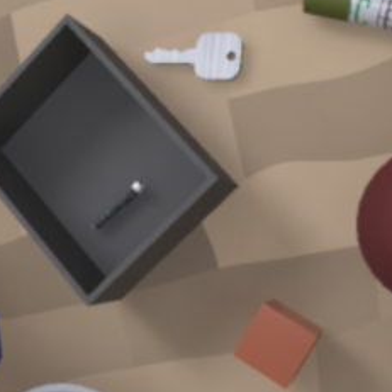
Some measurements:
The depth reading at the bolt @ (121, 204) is 29.3 centimetres.
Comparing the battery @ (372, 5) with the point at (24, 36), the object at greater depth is the point at (24, 36).
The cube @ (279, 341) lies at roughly 25.6 centimetres from the camera.
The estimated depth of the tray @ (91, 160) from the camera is 30.4 centimetres.
